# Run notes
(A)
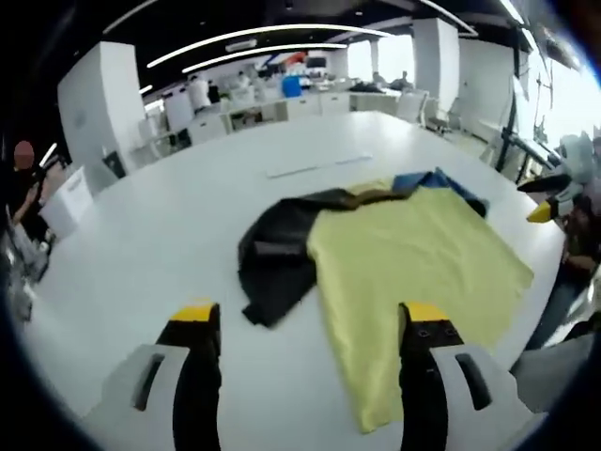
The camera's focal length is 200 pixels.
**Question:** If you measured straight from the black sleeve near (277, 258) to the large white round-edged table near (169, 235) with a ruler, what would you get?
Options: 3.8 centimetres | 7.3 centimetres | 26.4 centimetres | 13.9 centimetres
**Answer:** 26.4 centimetres

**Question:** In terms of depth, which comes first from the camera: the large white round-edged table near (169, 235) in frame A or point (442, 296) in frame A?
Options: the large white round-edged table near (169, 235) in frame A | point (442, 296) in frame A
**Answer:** point (442, 296) in frame A

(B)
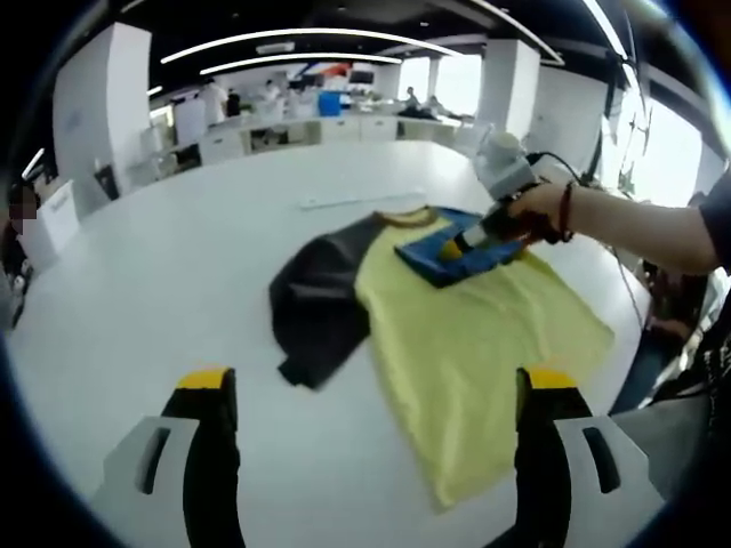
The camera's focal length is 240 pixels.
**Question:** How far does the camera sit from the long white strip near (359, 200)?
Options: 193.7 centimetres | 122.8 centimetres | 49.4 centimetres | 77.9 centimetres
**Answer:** 49.4 centimetres

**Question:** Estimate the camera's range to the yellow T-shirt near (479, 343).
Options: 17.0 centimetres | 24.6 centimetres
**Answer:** 24.6 centimetres

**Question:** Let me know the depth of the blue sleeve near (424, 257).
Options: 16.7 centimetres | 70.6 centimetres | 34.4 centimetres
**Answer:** 34.4 centimetres

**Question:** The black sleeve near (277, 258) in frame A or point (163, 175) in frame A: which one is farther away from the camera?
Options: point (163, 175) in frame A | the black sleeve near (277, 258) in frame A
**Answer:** point (163, 175) in frame A

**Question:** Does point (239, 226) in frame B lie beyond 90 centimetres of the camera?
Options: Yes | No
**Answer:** No

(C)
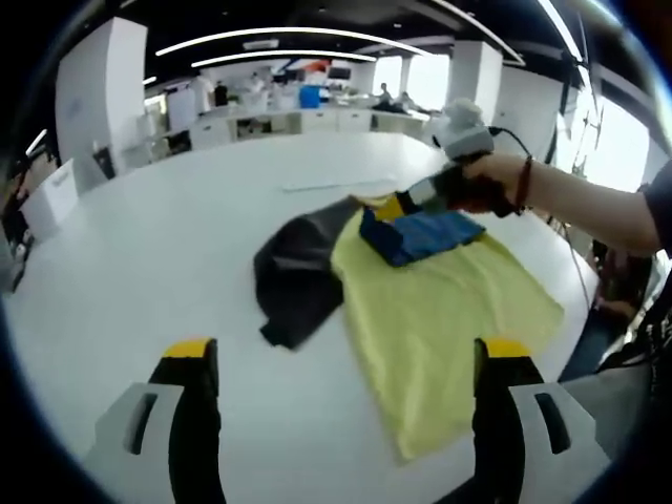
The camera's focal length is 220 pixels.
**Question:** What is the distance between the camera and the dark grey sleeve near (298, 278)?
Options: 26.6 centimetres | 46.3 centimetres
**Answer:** 26.6 centimetres

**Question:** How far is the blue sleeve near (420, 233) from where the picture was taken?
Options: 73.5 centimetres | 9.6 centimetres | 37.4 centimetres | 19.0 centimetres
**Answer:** 37.4 centimetres

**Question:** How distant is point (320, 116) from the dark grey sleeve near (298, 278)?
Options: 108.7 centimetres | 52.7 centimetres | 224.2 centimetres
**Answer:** 224.2 centimetres

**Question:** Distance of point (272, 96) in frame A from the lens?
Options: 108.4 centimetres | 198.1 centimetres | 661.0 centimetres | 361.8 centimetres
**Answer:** 198.1 centimetres

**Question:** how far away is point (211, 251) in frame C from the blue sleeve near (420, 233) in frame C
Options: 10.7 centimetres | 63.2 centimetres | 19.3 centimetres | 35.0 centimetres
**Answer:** 35.0 centimetres

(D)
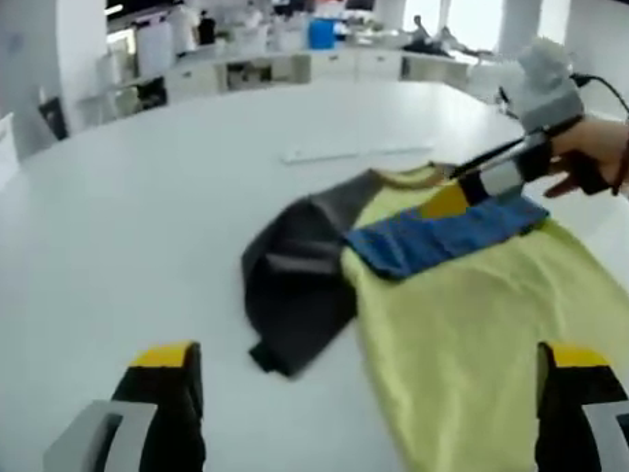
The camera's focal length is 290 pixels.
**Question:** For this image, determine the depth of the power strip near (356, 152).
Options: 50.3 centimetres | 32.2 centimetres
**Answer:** 50.3 centimetres

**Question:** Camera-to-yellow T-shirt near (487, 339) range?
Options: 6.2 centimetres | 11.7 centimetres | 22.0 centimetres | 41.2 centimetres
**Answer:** 22.0 centimetres

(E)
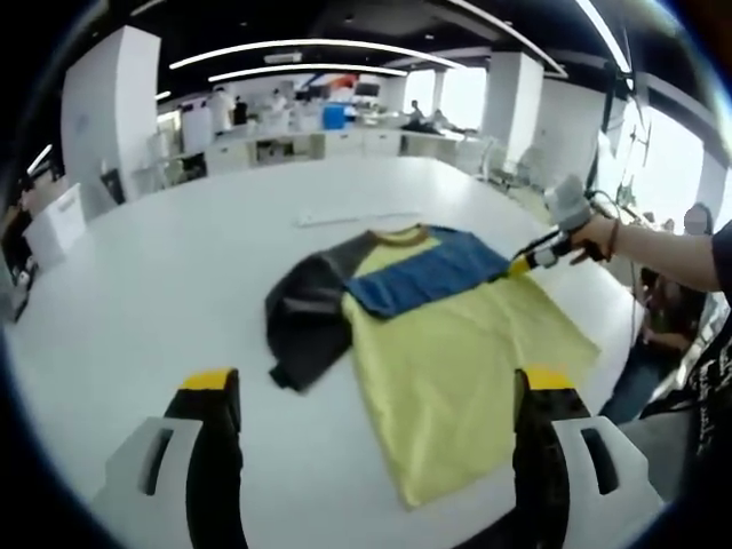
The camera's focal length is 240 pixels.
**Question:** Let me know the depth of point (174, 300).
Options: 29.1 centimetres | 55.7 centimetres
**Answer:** 29.1 centimetres

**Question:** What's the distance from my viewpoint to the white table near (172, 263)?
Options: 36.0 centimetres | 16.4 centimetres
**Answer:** 36.0 centimetres

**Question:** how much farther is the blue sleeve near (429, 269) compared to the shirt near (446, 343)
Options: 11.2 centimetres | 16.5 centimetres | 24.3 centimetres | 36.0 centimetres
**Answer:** 11.2 centimetres

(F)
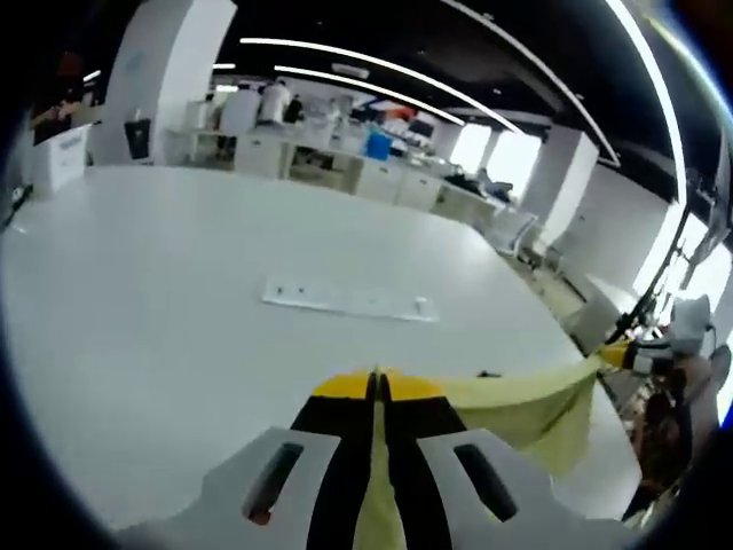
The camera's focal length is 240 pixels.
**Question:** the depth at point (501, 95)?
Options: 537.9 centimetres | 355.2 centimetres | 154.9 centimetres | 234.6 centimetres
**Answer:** 355.2 centimetres

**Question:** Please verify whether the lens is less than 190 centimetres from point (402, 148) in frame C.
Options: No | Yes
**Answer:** Yes

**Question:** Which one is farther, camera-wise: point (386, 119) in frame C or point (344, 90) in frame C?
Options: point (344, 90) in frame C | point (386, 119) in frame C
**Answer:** point (344, 90) in frame C

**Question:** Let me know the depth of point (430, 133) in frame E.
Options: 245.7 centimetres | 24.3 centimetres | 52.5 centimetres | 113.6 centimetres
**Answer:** 245.7 centimetres

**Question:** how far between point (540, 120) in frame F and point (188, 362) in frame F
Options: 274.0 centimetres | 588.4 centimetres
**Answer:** 588.4 centimetres

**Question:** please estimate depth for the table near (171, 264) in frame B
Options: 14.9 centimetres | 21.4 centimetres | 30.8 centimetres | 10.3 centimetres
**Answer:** 30.8 centimetres

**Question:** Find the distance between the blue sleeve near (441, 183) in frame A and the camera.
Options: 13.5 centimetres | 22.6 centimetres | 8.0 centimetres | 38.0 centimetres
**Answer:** 38.0 centimetres

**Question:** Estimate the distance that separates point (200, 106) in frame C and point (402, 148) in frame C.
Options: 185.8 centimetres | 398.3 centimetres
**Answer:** 398.3 centimetres

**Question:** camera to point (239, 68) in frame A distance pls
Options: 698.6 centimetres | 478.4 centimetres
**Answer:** 478.4 centimetres

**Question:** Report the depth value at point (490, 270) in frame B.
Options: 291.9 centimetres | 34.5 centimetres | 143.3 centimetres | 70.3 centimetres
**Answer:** 34.5 centimetres

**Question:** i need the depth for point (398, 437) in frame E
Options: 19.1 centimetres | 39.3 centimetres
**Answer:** 19.1 centimetres

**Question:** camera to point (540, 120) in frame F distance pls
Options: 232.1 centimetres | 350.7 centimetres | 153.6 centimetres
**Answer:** 350.7 centimetres

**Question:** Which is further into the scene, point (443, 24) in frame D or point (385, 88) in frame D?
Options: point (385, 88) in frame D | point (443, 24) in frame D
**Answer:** point (443, 24) in frame D

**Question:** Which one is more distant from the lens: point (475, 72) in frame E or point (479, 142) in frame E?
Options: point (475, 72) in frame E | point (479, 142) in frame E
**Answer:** point (475, 72) in frame E

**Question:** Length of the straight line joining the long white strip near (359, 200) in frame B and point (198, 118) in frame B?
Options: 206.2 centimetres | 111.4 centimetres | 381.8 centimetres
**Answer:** 206.2 centimetres

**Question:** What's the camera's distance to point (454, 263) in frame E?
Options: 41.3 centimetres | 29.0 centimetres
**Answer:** 41.3 centimetres

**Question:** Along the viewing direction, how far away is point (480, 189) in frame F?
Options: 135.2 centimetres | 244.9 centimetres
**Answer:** 244.9 centimetres

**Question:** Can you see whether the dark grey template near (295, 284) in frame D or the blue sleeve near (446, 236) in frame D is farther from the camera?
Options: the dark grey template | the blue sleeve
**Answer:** the blue sleeve

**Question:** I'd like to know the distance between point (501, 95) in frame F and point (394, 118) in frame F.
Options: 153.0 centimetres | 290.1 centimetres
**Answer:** 290.1 centimetres

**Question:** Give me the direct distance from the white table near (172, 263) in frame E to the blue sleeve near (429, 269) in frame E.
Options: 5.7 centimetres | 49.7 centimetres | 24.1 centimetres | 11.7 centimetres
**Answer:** 49.7 centimetres

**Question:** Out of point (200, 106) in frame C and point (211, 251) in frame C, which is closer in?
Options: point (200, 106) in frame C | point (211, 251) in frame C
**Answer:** point (211, 251) in frame C

